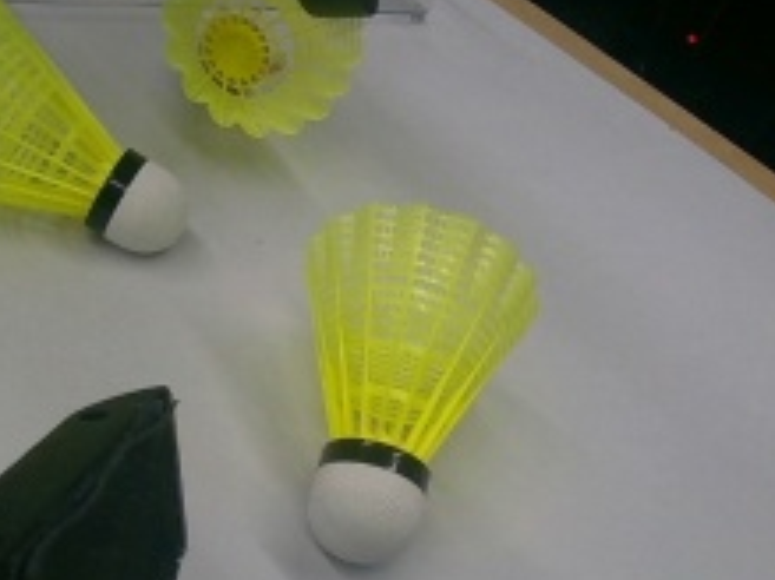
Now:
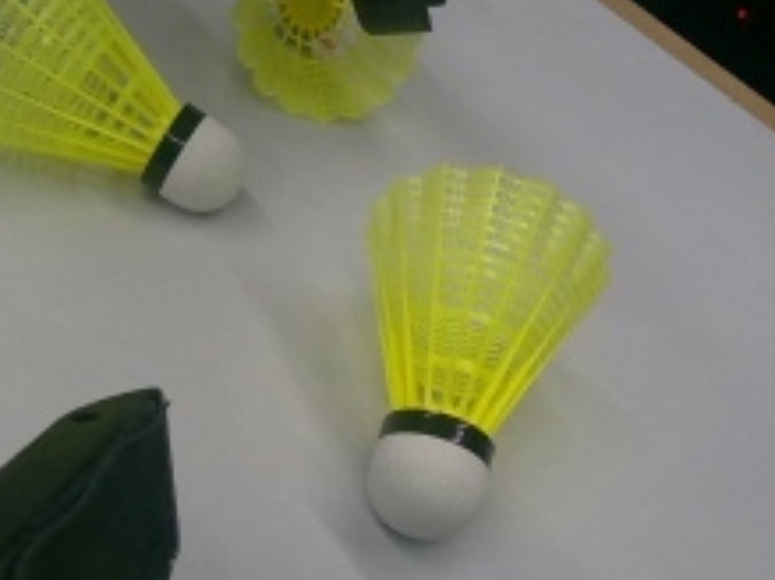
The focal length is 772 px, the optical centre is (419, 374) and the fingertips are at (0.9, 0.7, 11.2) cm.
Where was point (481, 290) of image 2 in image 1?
[412, 321]
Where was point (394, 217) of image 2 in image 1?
[328, 254]
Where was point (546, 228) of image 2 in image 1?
[473, 260]
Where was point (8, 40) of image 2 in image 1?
out of view
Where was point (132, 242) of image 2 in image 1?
[77, 283]
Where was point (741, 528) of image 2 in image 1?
[696, 542]
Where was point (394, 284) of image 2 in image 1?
[330, 318]
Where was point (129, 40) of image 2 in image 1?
[69, 90]
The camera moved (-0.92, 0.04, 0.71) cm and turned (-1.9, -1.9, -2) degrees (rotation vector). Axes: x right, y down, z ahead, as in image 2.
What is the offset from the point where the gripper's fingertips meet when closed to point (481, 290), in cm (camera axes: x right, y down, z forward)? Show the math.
In image 1: (412, 321)
Lens distortion: small
Without the rotation = (412, 321) rotated by (1.9, 1.9, 2) degrees = (440, 295)
Disparity in x = 440 - 481 = -41 px
Pixels from centre = 440 - 419 = 21 px
Depth = (focal length * move right - pixels from centre * move ahead) / disparity = (772 * (-0.92) - 21 * 0.71) / (-41) = (-710.24 - 14.91) / (-41) = -725.15 / (-41) = 17.7 cm
Right of the camera = (x - centre x) * depth / focal length = (481 - 419) * 17.7 / 772 = 1.4 cm
Down from the camera = (y - centre y) * depth / focal length = (290 - 374) * 17.7 / 772 = -1.9 cm
From the fingertips = (right, down, depth) - fingertips = (1.4, -1.9, 17.7) - (0.9, 0.7, 11.2) = (0.5, -2.6, 6.5) cm
Between the fingers? no
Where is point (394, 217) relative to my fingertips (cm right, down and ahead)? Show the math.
In image 1: (328, 254)
Lens distortion: small
Without the rotation = (328, 254) rotated by (1.9, 1.9, 2) degrees = (358, 225)
Disparity in x = 358 - 394 = -36 px
Pixels from centre = 358 - 419 = -61 px
Depth = (focal length * move right - pixels from centre * move ahead) / disparity = (772 * (-0.92) - (-61) * 0.71) / (-36) = (-710.24 - (-43.31)) / (-36) = -666.93 / (-36) = 18.5 cm
Right of the camera = (x - centre x) * depth / focal length = (394 - 419) * 18.5 / 772 = -0.6 cm
Down from the camera = (y - centre y) * depth / focal length = (217 - 374) * 18.5 / 772 = -3.8 cm
From the fingertips = (right, down, depth) - fingertips = (-0.6, -3.8, 18.5) - (0.9, 0.7, 11.2) = (-1.5, -4.5, 7.3) cm
Between the fingers? no
